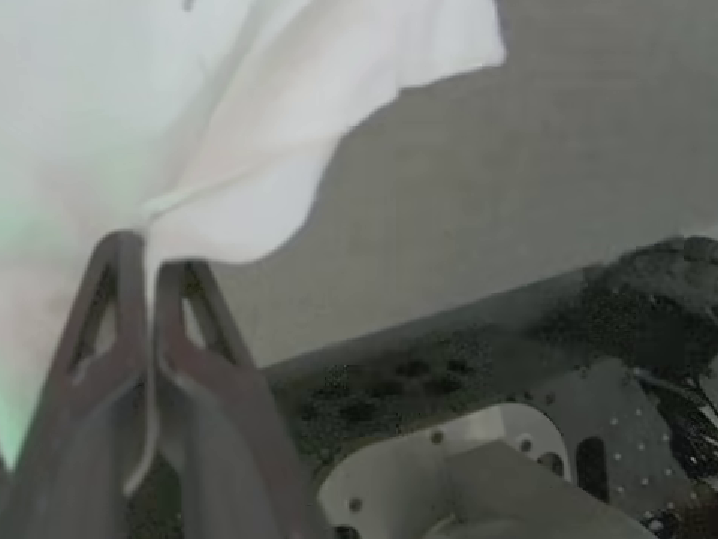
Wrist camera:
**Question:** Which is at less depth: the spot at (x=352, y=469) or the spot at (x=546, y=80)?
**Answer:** the spot at (x=546, y=80)

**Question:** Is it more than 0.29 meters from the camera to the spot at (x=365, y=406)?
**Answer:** yes

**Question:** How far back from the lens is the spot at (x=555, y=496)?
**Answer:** approx. 0.457 meters

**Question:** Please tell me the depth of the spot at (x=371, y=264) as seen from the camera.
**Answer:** approx. 0.214 meters

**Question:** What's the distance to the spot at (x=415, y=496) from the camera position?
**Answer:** approx. 0.466 meters

